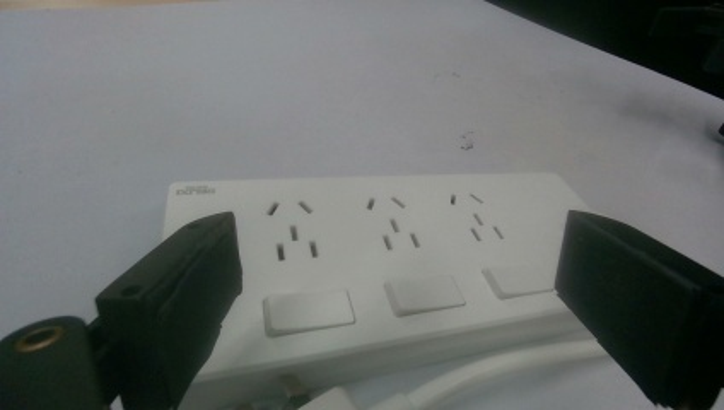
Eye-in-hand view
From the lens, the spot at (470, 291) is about 146 mm away.
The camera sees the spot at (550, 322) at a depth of 149 mm.
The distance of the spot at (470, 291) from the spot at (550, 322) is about 37 mm.
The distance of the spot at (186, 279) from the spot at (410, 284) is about 92 mm.
